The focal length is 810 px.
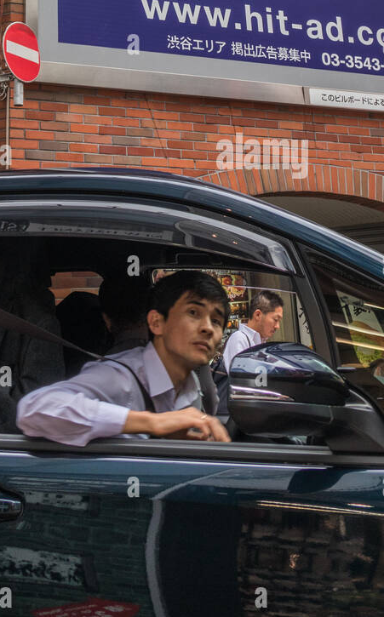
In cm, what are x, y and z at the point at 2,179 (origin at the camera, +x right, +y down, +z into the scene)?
(-45, -31, 194)

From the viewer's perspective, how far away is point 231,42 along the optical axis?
6659 mm

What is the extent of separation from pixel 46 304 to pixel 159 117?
449 cm

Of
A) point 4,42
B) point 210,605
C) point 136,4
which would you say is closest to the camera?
point 210,605

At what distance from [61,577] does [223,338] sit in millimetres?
748

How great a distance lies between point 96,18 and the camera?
6.25 meters

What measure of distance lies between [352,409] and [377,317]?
11.3 inches

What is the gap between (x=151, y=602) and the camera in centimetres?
159

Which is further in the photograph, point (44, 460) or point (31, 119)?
point (31, 119)

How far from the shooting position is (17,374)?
2.05 meters

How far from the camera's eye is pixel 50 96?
609 centimetres

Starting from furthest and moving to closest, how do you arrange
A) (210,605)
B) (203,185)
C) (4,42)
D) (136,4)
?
(136,4) → (4,42) → (203,185) → (210,605)

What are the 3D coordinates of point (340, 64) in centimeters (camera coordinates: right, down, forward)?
(132, -218, 700)

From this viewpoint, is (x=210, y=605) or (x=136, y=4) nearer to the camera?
(x=210, y=605)

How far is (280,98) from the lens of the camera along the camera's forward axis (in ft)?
21.9

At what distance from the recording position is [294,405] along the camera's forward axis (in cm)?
159

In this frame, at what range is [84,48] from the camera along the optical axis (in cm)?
619

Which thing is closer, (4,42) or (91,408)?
(91,408)

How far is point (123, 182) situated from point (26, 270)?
397 mm

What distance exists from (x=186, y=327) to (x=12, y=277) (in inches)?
17.6

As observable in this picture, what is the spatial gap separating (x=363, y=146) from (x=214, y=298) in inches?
210

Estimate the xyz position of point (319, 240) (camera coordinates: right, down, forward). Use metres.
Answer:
(0.29, -0.15, 1.81)

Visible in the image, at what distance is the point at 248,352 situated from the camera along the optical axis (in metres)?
1.66
